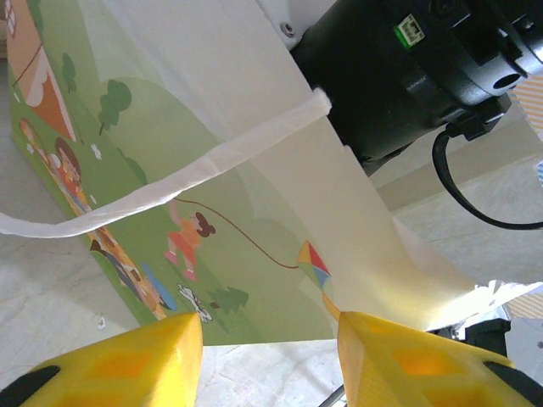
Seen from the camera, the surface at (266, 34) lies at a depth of 3.1 inches.
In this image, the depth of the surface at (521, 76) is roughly 3.3 inches.
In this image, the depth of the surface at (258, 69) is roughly 3.3 inches.
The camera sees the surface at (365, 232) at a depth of 3.6 inches.
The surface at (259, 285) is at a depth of 5.3 inches.
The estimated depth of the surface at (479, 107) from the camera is 3.8 inches.
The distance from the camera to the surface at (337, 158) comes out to 3.4 inches.
